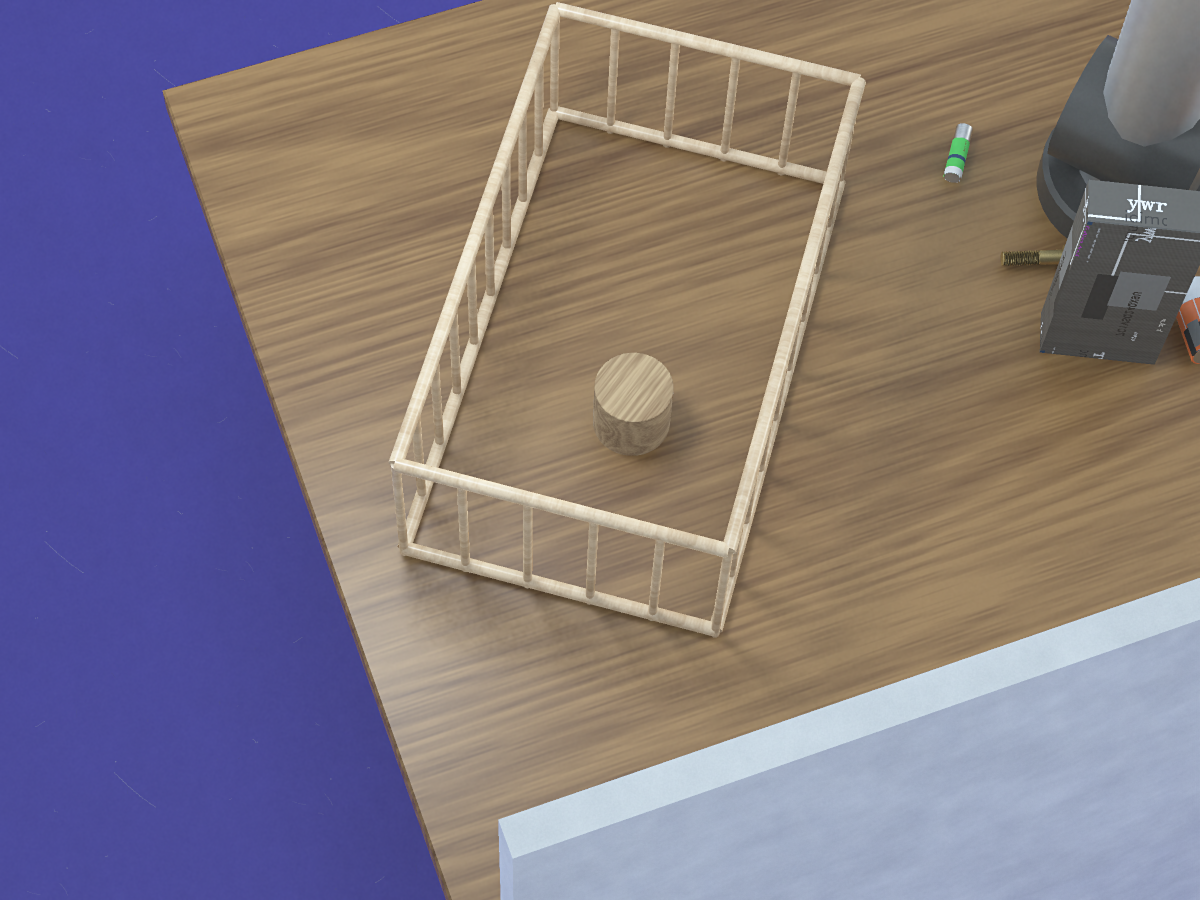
i need the depth for the cylinder located at (632, 404)
(in meters) Leave out the unit.
1.89
i need the depth for the bolt located at (1031, 257)
(in meters) Leave out the unit.
2.01
i need the depth for the battery located at (958, 153)
(in meters) Leave out the unit.
2.05
i need the depth for the box located at (1122, 272)
(in meters) Leave out the unit.
1.87
i need the depth for point (854, 79)
(in meters) Leave out the unit.
1.92
i need the depth for point (1064, 186)
(in meters) Leave out the unit.
2.01
How far back from the lens is point (1124, 53), in meters? Leave out the unit.
1.86
